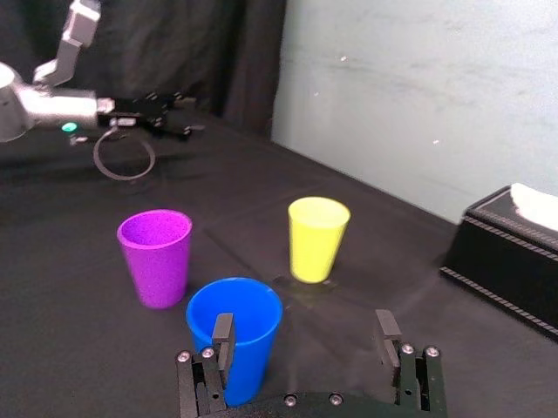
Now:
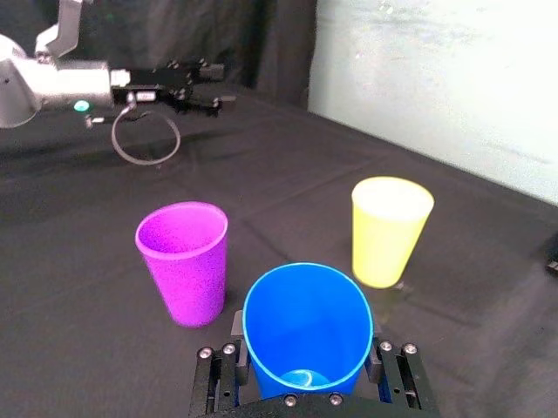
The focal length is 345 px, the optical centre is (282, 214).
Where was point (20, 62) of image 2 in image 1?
[19, 88]
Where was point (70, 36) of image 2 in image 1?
[66, 70]
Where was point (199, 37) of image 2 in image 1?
[174, 69]
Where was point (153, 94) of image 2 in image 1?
[133, 120]
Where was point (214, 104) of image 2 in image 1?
[186, 132]
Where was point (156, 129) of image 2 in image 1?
[131, 149]
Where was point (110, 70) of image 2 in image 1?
[97, 99]
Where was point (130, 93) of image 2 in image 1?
[113, 119]
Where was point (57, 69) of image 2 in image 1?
[52, 95]
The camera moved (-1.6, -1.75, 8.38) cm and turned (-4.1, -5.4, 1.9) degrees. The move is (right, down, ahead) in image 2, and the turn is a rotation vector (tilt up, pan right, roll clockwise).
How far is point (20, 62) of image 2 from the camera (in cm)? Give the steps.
Match in image 1: (19, 88)
Lens distortion: small
Corrected for the turn = (19, 88) rotated by (4.1, 5.4, -1.9) degrees = (57, 77)
Parallax in x = 57 − 20 = 37 px
Pixels from centre = 57 − 282 = -225 px
Depth = (focal length × move right − pixels from centre × move ahead) ÷ parallax = (345 × (-1.6) − (-225) × 8.38) ÷ 37 = (-552 − (-1885.5)) ÷ 37 = 1333.5 ÷ 37 = 36.0 cm
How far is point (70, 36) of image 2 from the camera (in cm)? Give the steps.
Match in image 1: (66, 70)
Lens distortion: small
Corrected for the turn = (66, 70) rotated by (4.1, 5.4, -1.9) degrees = (98, 55)
Parallax in x = 98 − 70 = 28 px
Pixels from centre = 98 − 282 = -184 px
Depth = (focal length × move right − pixels from centre × move ahead) ÷ parallax = (345 × (-1.6) − (-184) × 8.38) ÷ 28 = (-552 − (-1541.92)) ÷ 28 = 989.92 ÷ 28 = 35.4 cm
